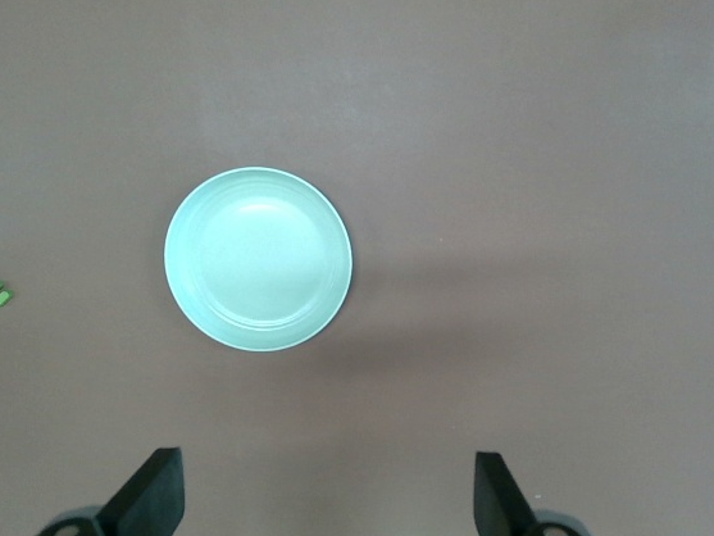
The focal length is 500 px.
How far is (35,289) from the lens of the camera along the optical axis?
0.561m

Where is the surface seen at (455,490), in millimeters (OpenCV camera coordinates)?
(122, 275, 600)

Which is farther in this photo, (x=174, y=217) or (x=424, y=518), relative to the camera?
(x=424, y=518)

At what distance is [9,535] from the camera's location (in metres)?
0.612

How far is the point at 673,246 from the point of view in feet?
1.805

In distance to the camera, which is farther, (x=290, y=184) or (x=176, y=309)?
(x=176, y=309)

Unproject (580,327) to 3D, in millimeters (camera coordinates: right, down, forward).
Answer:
(258, 69, 565)

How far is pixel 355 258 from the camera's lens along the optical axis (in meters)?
0.555

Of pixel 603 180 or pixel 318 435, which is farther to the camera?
pixel 318 435

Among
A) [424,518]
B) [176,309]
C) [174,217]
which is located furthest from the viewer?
[424,518]

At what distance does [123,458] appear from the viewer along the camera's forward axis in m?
0.595

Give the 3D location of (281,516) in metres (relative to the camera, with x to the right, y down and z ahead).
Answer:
(-0.094, 0.309, 0.607)

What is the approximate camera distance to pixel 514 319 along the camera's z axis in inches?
22.22

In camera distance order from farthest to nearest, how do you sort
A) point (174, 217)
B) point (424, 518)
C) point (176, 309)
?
point (424, 518) > point (176, 309) > point (174, 217)

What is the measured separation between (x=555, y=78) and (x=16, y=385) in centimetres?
69.8

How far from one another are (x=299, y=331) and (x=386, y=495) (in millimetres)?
238

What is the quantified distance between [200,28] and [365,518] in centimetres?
59.1

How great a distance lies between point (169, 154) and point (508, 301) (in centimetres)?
40.6

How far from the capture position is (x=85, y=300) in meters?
0.563

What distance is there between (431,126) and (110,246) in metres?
0.375

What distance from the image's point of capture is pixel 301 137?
533 millimetres

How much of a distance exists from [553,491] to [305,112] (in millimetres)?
537

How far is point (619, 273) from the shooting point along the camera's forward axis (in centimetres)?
55.5
